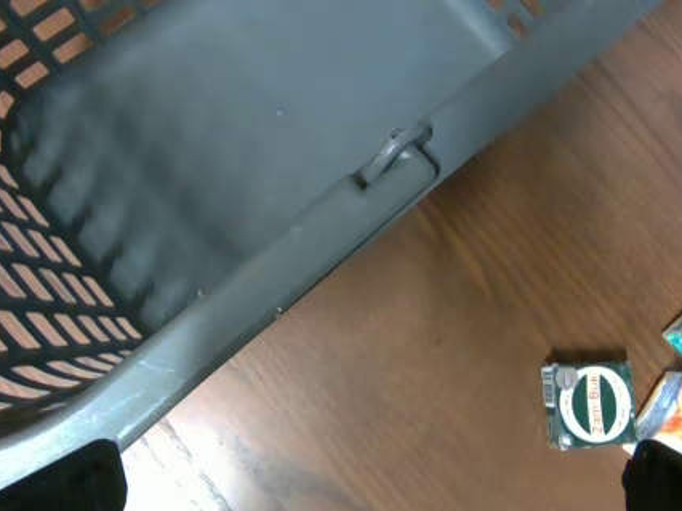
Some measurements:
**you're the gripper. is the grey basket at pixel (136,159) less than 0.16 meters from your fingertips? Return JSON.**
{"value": false}

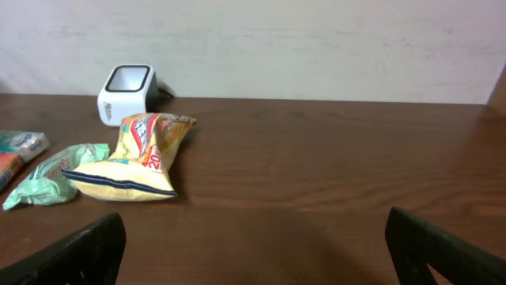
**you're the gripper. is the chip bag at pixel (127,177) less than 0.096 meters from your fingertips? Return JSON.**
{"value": false}

